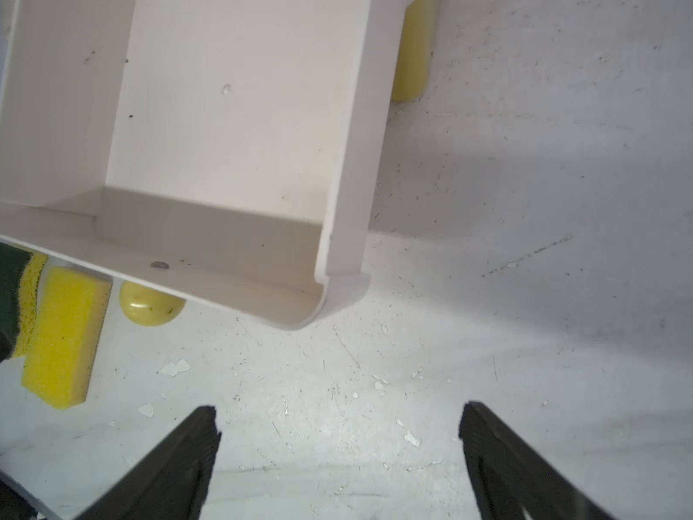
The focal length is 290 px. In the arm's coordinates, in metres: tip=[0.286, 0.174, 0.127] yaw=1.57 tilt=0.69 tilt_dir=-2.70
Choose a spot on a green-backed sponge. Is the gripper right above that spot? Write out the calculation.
Green-backed sponge: at (11, 293)
Going straight down, the gripper lands at: (393, 358)
Offset right in the image: about -0.407 m
Offset up in the image: about 0.040 m
Image right, in the arm's axes = (cos(yaw), sin(yaw)) = (cos(1.57), sin(1.57)) = (0.001, 1.000)
Image up, in the arm's axes = (-sin(yaw), cos(yaw)) = (-1.000, 0.001)
Move = offset right * image right + offset up * image up = -0.407 * (0.001, 1.000) + 0.040 * (-1.000, 0.001) = (-0.040, -0.407) m
Target = tip + move = (0.286, 0.174) + (-0.040, -0.407) = (0.246, -0.233) m
Distance to move = sqrt((-0.040)^2 + (-0.407)^2) = 0.409 m
Lined up (within 0.02 m)? 0.409 >= 0.02, so no
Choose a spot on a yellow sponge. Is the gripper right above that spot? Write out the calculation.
Yellow sponge: at (60, 337)
Going straight down, the gripper lands at: (393, 358)
Offset right in the image: about -0.317 m
Offset up in the image: about 0.001 m
Image right, in the arm's axes = (cos(yaw), sin(yaw)) = (cos(1.57), sin(1.57)) = (0.001, 1.000)
Image up, in the arm's axes = (-sin(yaw), cos(yaw)) = (-1.000, 0.001)
Move = offset right * image right + offset up * image up = -0.317 * (0.001, 1.000) + 0.001 * (-1.000, 0.001) = (-0.001, -0.317) m
Target = tip + move = (0.286, 0.174) + (-0.001, -0.317) = (0.285, -0.143) m
Distance to move = sqrt((-0.001)^2 + (-0.317)^2) = 0.317 m
Lined up (within 0.02 m)? 0.317 >= 0.02, so no
